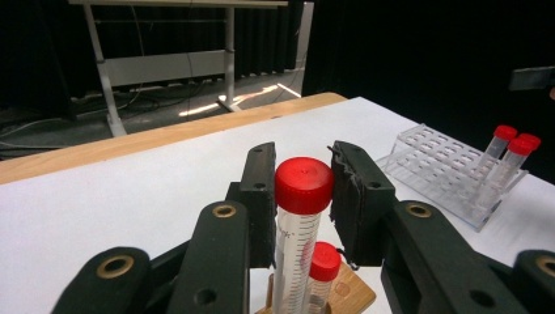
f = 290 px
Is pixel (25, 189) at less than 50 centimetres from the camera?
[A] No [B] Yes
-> B
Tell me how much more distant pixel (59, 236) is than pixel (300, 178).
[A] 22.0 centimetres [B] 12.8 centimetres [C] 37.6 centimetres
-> A
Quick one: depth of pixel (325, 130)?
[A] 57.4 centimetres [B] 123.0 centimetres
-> A
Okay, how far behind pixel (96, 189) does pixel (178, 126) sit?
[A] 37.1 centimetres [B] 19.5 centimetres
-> B
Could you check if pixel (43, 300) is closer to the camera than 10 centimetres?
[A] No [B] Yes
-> A
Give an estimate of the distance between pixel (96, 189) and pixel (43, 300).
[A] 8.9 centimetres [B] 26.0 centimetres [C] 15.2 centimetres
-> C
